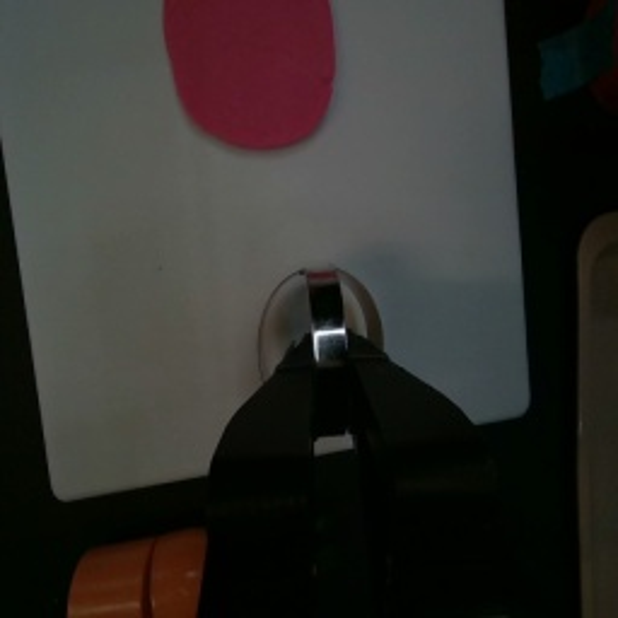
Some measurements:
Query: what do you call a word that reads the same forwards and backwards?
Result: a palindrome
Query: distance from camera to pixel (187, 322) (centimetres)?
Result: Approximately 18.8 centimeters.
Query: Depth order question: does pixel (20, 351) come after pixel (602, 498) going away from the camera? Return a boolean.
Result: False
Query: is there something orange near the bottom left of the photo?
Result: yes, there is
Query: Find the depth of pixel (61, 266). Use centimetres.
Result: Approximately 18.2 centimeters.
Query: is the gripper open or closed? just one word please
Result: closed
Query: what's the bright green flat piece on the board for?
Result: the flat piece on the board is actually pink, not green.
Query: Tell me the distance from the viewpoint to the white cutting board seen at (97, 290). Use centimetres.
Result: Approximately 18.4 centimeters.
